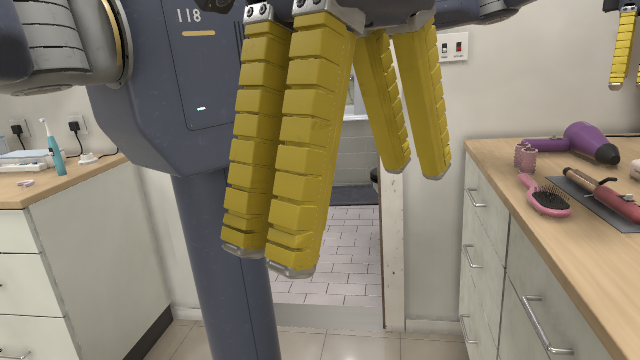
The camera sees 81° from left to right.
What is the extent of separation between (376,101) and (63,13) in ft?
1.330

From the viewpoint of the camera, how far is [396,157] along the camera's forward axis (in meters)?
0.261

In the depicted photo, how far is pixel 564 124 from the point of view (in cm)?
128.7

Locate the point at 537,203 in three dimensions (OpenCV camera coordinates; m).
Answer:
(0.446, 0.048, 0.765)

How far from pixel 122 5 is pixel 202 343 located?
1616mm

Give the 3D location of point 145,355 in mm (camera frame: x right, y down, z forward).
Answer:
(-784, 788, 1677)

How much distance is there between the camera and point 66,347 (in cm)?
132.6

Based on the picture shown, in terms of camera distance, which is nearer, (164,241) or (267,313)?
(267,313)

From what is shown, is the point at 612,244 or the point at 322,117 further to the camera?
the point at 612,244

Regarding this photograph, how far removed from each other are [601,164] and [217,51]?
0.995 meters

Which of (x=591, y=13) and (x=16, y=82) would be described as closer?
(x=16, y=82)

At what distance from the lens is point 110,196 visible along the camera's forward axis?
1.490 m

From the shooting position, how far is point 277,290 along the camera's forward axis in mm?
2060

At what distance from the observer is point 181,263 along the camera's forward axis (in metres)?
1.789

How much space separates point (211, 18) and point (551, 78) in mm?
1173

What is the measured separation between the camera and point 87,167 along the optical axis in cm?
143.6

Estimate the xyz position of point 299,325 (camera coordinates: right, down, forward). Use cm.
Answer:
(-9.8, 69.4, 178.1)

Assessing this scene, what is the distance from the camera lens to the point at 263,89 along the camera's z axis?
16.0cm

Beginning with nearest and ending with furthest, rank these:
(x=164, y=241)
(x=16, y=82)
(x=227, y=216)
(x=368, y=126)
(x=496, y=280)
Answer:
1. (x=227, y=216)
2. (x=16, y=82)
3. (x=496, y=280)
4. (x=164, y=241)
5. (x=368, y=126)

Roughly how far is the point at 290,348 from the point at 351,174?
2.051 m

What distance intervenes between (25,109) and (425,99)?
1997 mm

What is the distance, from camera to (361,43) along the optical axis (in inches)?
8.38

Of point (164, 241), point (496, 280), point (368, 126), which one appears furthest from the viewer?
point (368, 126)
